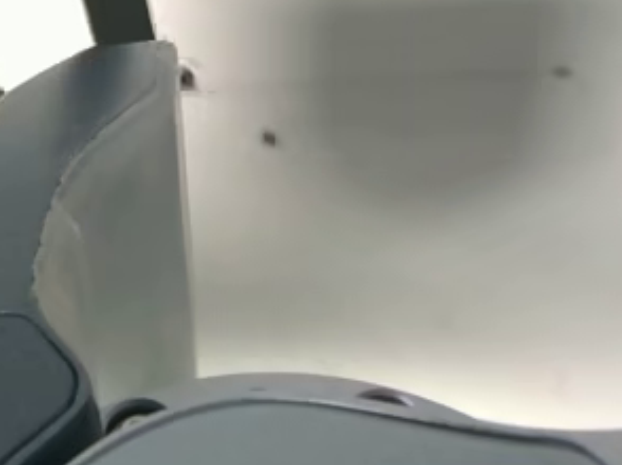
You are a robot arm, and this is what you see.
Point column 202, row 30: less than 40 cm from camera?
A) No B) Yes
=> B
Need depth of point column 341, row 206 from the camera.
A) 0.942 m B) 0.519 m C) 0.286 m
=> C
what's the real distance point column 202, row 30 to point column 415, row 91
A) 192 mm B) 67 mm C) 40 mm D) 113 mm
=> B
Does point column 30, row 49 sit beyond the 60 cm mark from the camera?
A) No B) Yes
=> A
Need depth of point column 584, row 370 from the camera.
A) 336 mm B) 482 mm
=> A
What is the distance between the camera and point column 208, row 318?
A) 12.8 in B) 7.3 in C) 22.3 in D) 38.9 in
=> A
